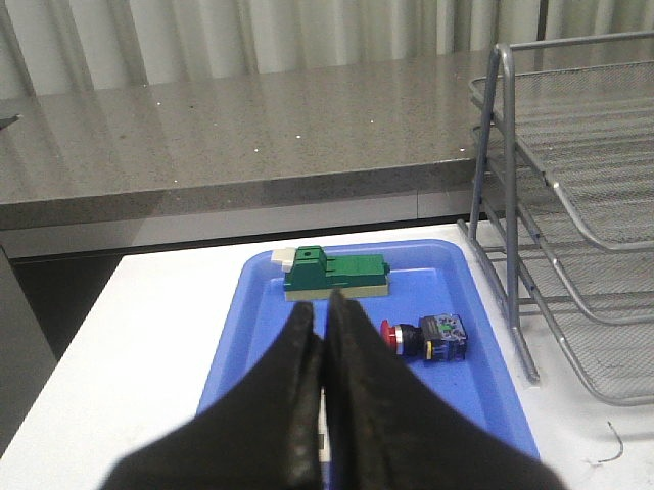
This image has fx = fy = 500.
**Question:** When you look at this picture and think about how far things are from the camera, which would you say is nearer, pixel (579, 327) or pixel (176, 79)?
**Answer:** pixel (579, 327)

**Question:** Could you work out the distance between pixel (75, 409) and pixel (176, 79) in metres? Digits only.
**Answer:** 0.919

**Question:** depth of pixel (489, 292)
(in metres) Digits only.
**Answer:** 0.554

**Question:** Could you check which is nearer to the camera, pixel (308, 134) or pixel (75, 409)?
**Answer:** pixel (75, 409)

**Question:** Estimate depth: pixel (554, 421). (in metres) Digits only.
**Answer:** 0.411

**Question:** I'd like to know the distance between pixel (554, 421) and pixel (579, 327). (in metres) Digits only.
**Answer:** 0.118

